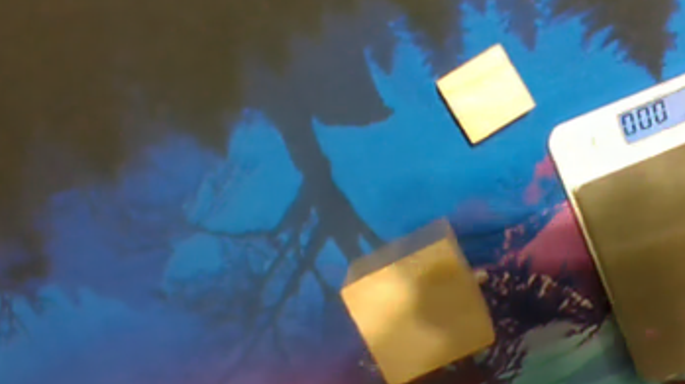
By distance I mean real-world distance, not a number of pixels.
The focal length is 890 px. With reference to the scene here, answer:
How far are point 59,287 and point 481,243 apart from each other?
193mm

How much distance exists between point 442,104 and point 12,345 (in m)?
0.227

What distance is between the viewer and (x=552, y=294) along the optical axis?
0.399 metres

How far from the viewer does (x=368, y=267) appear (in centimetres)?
37.5

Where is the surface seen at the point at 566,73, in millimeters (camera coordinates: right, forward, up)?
(98, 386, 52)

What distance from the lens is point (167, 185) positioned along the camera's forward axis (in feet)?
1.345

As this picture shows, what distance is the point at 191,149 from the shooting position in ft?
1.334

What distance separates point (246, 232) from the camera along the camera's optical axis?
409mm

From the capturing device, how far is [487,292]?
40.3cm

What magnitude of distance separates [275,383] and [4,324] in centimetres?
12.6

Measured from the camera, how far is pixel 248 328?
415mm

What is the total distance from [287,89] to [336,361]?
127 mm

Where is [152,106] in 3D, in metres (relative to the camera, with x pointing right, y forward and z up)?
(-0.083, 0.406, 0.037)

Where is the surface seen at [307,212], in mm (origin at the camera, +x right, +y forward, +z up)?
(-16, 405, -9)

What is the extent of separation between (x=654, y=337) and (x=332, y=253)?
15.1 cm

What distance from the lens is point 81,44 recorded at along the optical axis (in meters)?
0.405

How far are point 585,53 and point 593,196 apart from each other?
0.207 feet

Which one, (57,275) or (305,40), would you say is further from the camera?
(57,275)

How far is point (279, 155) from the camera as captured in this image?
403mm
